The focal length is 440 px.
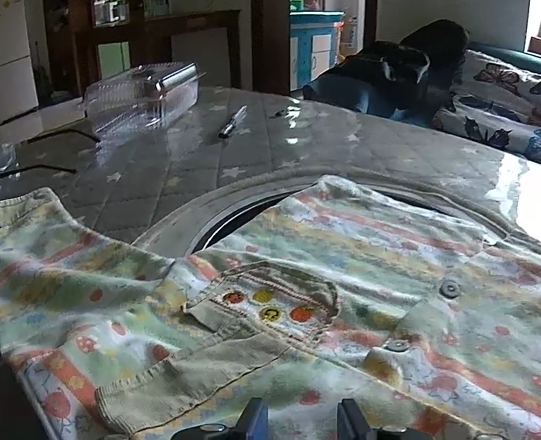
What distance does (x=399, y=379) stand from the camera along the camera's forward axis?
0.667 feet

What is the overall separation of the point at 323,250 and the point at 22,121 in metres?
4.461

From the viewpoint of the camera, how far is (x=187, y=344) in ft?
0.755

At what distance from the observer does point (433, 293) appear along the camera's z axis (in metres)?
0.269

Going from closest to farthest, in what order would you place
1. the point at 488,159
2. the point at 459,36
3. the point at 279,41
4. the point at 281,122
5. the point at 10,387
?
the point at 10,387 < the point at 488,159 < the point at 281,122 < the point at 459,36 < the point at 279,41

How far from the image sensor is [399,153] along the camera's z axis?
0.497 m

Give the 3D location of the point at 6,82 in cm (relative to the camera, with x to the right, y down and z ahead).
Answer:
(-265.5, -151.5, 373.1)

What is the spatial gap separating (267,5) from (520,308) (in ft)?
8.989

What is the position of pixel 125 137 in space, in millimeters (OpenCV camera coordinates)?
(-202, -121, 589)

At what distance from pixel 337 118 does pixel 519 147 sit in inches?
47.42

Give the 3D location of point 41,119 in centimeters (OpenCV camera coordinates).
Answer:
(-220.8, -106.5, 379.0)

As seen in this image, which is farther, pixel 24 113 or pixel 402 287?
pixel 24 113

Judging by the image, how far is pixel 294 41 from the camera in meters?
3.270

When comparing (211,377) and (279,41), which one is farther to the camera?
(279,41)

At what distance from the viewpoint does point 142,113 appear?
0.592 meters

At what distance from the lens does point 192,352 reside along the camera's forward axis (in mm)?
217

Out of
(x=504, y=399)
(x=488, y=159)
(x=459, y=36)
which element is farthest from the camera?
(x=459, y=36)

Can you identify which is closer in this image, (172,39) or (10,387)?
(10,387)

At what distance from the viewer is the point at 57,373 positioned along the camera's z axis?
190 millimetres

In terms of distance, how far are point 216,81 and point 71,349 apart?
9.881ft

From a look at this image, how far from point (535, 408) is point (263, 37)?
2809mm

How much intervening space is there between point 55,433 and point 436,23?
2040 millimetres

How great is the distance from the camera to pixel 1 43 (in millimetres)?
3517
